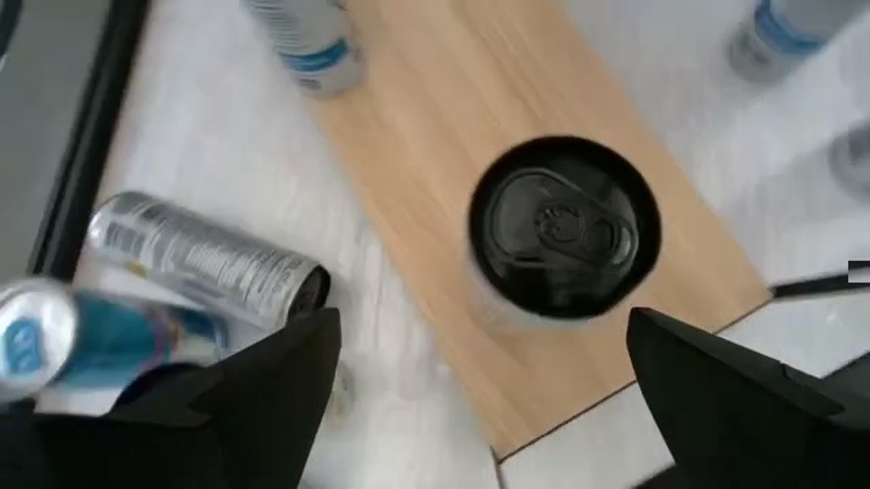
TCP approach offset of the can at pixel (258, 283): 15.2 cm
TCP approach offset of the canned beverage at pixel (83, 338): 7.4 cm
lateral correction for the can at pixel (258, 283): left
